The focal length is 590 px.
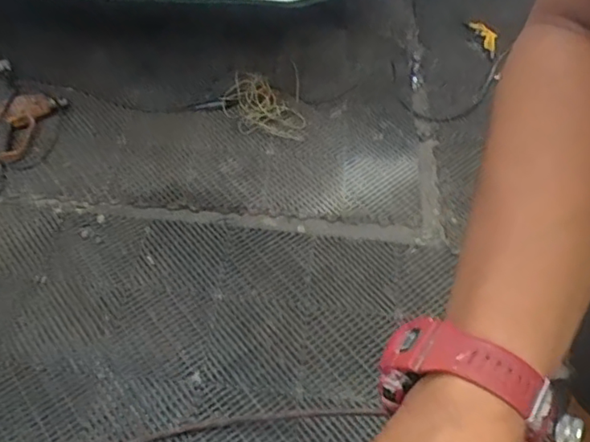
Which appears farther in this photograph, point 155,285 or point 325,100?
point 325,100

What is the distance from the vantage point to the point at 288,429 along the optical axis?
114.4cm

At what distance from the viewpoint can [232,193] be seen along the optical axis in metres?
1.520

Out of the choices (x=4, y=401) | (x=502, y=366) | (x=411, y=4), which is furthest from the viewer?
(x=411, y=4)

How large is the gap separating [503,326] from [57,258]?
127.6cm

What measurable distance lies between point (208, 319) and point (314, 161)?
0.539m

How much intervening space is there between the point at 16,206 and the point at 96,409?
57.2 cm

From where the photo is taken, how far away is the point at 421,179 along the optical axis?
5.196 ft

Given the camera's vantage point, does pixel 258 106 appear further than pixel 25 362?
Yes

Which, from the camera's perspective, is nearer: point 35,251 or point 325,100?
point 35,251

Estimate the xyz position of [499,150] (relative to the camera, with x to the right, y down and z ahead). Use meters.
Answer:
(0.110, -0.038, 0.316)

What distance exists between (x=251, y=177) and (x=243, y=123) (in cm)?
19.3

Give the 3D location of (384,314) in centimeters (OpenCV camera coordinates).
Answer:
(20.1, 21.0, 132.2)

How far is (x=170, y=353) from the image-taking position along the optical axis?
123.7 centimetres

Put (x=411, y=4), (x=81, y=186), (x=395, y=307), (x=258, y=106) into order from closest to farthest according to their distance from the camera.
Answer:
(x=395, y=307), (x=81, y=186), (x=258, y=106), (x=411, y=4)

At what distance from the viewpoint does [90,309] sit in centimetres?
128.2

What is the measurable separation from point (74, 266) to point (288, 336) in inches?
20.43

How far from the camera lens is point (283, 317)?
1.301m

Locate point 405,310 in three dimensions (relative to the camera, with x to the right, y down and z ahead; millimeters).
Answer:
(251, 203, 1339)

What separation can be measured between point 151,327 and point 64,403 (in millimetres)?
224

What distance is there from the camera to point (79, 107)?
5.471 feet

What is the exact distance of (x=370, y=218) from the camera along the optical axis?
151.1 centimetres

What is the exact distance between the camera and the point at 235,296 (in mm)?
1330
